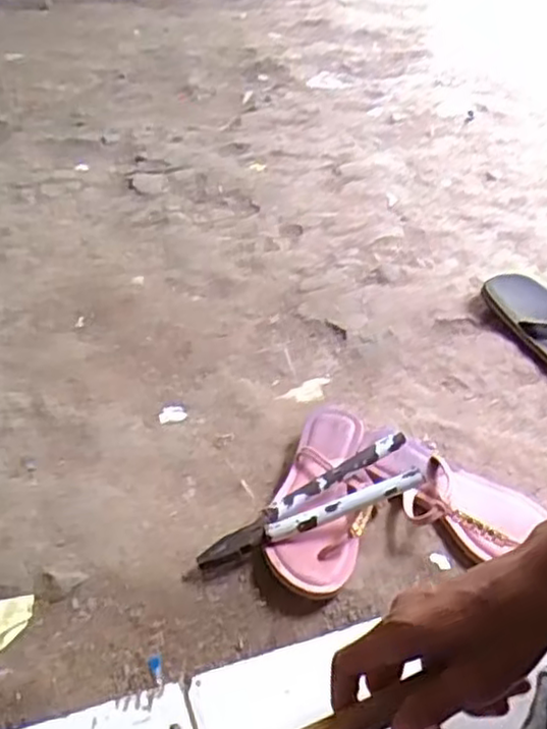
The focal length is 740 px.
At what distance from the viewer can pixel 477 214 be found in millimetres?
1193

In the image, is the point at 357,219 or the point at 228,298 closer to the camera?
the point at 228,298

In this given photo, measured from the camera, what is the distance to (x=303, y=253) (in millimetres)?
1096

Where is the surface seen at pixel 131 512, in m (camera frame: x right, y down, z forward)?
(-0.138, 0.145, 0.718)

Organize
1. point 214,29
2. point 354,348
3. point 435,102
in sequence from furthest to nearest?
point 214,29, point 435,102, point 354,348

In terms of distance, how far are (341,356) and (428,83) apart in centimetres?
102.1

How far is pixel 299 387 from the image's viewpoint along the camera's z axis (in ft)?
2.867

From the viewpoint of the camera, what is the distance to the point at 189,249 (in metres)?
1.163

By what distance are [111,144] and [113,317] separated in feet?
1.930

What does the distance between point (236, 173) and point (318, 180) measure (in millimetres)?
142

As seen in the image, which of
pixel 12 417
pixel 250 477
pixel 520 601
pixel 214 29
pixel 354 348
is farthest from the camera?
pixel 214 29

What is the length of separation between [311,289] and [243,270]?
110mm

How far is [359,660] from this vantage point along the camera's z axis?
1.334ft

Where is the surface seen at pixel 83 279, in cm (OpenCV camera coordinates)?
(-27.4, -12.1, 108.1)

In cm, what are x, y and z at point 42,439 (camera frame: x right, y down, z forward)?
(-25.0, 8.2, 80.4)

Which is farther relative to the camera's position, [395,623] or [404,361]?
[404,361]

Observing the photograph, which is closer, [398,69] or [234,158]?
[234,158]

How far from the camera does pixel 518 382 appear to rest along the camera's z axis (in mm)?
853

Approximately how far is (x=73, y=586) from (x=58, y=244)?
654mm

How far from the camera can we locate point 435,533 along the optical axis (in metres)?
0.690

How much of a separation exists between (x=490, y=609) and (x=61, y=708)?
368 millimetres

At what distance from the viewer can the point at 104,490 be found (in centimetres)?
74.2

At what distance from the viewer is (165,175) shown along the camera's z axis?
1.339m
